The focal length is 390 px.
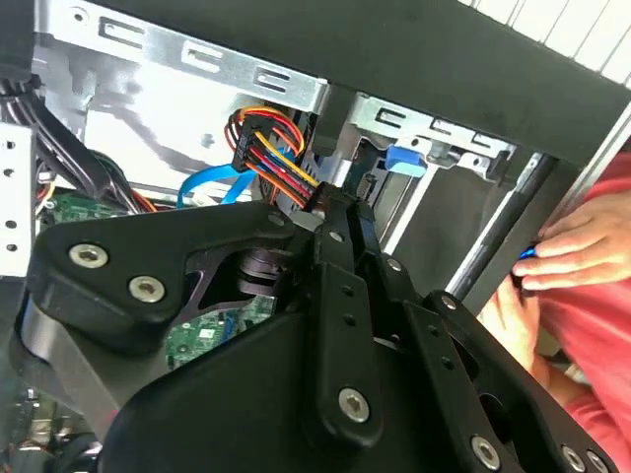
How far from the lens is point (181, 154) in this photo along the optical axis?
304 millimetres

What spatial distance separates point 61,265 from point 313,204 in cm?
9.2

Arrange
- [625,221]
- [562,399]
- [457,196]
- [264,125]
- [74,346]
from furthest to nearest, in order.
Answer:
1. [562,399]
2. [625,221]
3. [457,196]
4. [264,125]
5. [74,346]

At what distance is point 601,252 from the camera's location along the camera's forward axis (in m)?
0.398

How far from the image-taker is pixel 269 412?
0.063 meters

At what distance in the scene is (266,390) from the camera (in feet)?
0.218

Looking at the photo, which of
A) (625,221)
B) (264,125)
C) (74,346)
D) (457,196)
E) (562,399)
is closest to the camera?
(74,346)

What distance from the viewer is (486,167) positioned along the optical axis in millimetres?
183

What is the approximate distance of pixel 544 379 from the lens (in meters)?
0.669

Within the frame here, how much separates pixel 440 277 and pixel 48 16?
223 millimetres

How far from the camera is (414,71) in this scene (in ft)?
0.440

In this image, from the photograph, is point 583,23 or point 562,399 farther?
point 562,399

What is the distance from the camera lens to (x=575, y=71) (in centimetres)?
15.0

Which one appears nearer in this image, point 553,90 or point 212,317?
point 553,90

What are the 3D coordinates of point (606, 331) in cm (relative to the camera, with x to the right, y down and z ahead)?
(43.7, 14.5, 57.6)

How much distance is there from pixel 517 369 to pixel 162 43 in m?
0.132

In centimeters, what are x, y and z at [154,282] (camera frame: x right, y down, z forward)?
(-2.9, 0.9, 7.2)

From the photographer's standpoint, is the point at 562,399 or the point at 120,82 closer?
the point at 120,82

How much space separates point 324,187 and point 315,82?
3.9 centimetres

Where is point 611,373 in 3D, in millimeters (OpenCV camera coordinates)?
(439, 205, 569)

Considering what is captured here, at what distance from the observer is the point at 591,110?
16.2 centimetres

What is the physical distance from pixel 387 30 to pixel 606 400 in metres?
0.698

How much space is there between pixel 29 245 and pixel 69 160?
1.64 inches
